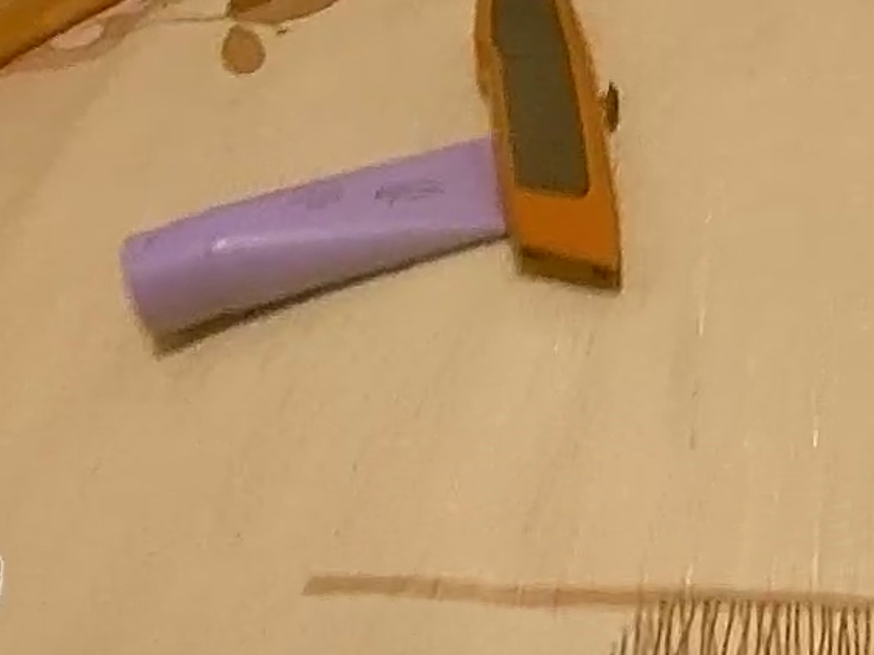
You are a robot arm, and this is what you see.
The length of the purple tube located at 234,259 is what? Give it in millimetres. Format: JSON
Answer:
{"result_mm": 104}
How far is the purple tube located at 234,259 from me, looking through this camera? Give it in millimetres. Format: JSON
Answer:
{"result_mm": 293}
